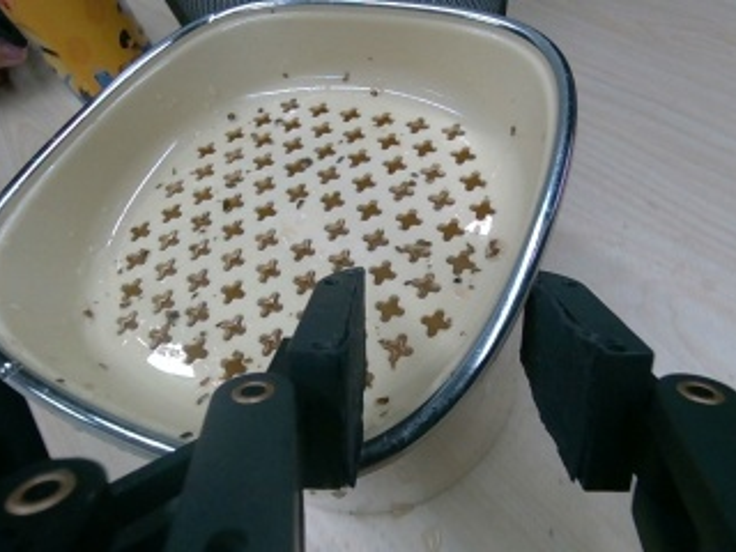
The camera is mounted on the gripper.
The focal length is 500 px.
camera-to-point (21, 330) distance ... 135 mm.
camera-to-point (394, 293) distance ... 139 mm.
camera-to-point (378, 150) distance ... 169 mm.
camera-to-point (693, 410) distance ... 61 mm.
